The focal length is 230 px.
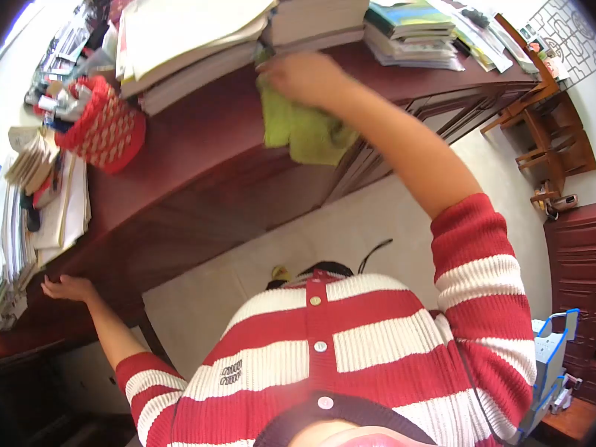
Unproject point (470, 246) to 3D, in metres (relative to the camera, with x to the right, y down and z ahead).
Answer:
(0.171, 0.022, 0.179)

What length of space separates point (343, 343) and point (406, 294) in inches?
3.94

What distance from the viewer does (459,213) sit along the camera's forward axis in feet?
0.645

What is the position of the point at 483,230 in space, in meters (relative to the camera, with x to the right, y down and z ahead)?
(0.183, 0.006, 0.172)

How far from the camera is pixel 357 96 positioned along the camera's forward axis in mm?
222

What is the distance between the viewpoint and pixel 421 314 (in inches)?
7.80

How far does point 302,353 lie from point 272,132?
0.870 feet

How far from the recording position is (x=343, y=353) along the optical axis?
196 millimetres

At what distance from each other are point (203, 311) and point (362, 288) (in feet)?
4.289

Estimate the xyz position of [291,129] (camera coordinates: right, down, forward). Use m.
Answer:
(-0.009, -0.122, 0.281)

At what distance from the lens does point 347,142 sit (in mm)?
341

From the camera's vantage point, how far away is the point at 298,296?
28.2 centimetres

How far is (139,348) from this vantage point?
1.185 ft

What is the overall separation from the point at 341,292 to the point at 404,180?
0.156 metres

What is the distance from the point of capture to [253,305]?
11.16 inches

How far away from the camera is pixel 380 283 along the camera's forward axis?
26.8cm

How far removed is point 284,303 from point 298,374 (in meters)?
0.100
